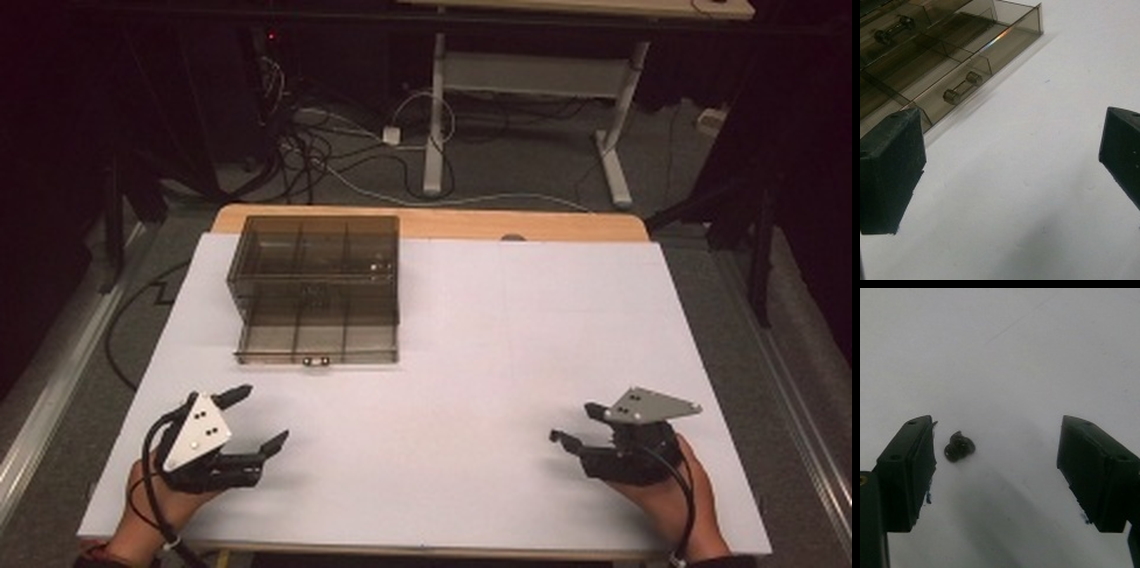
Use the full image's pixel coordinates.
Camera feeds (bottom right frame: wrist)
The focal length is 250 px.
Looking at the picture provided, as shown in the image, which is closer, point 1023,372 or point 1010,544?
point 1010,544

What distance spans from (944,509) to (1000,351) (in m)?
0.114

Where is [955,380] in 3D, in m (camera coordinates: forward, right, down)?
(0.162, -0.029, -0.030)

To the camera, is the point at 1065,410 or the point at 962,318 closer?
the point at 1065,410

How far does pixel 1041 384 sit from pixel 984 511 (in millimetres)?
91

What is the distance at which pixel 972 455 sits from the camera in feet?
0.451

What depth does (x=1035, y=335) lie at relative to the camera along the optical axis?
19.4cm

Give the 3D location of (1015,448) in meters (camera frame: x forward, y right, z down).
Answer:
(0.143, 0.008, 0.011)

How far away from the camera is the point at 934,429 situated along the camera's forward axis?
0.142 meters

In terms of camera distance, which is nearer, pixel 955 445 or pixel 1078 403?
pixel 955 445

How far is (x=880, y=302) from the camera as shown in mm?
191

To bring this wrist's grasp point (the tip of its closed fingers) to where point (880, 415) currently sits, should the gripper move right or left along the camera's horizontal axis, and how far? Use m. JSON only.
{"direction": "left", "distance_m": 0.068}

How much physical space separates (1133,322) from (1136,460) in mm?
187

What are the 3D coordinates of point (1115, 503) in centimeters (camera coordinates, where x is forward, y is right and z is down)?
(7.7, 3.3, 2.2)

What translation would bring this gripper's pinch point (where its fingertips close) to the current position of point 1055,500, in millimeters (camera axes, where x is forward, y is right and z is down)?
(19, 30, 31)

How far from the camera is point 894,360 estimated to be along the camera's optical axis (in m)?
0.163

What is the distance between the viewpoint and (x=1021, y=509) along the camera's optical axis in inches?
5.00

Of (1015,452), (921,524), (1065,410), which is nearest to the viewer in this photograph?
(921,524)

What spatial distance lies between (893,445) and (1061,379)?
0.424 ft

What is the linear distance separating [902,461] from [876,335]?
0.472ft

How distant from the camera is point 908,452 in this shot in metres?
0.071

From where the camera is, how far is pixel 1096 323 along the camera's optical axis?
8.31 inches

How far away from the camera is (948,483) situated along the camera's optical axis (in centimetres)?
12.8

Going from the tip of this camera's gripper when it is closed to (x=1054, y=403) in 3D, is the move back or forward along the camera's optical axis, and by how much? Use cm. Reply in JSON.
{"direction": "forward", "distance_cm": 5.1}

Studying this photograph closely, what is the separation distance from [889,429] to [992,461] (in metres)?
0.060

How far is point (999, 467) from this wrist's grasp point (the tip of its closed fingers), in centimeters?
2.8

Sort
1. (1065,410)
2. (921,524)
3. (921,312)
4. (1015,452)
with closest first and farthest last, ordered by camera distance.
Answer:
1. (921,524)
2. (1015,452)
3. (1065,410)
4. (921,312)
